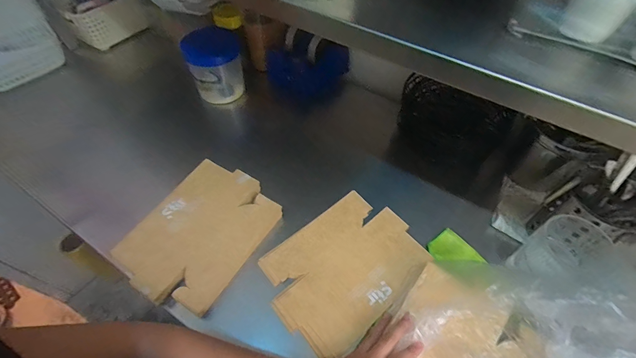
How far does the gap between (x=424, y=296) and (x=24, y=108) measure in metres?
0.94

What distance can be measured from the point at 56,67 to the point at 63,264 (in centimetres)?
78.9

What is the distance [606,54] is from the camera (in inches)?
11.43

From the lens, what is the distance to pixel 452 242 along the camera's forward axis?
521mm

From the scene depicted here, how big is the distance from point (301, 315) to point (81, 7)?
2.553 feet

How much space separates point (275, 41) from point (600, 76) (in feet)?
1.97

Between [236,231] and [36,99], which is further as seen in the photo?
[36,99]

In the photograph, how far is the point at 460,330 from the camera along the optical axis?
1.335 feet

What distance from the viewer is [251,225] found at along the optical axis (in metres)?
0.52

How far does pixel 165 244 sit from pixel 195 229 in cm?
4.8

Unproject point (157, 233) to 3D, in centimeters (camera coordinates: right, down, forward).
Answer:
(-25.2, 8.5, 49.6)

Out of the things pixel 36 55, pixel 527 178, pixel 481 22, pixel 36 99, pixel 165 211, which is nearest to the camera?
pixel 481 22

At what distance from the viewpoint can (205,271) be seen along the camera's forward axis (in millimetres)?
468

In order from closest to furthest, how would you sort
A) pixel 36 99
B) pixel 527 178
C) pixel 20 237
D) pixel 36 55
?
1. pixel 527 178
2. pixel 36 55
3. pixel 36 99
4. pixel 20 237

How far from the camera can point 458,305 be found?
0.39 meters

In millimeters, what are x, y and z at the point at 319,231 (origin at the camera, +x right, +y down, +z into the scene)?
(3, 89, 529)

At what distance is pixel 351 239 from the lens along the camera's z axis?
0.53 meters

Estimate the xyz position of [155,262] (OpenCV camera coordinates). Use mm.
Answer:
(-244, 125, 472)

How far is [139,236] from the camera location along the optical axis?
0.49 meters

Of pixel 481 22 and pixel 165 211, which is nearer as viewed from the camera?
pixel 481 22

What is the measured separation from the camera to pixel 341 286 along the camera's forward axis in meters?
0.48

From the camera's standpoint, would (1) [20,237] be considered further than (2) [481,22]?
Yes

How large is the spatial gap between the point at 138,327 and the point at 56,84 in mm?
654
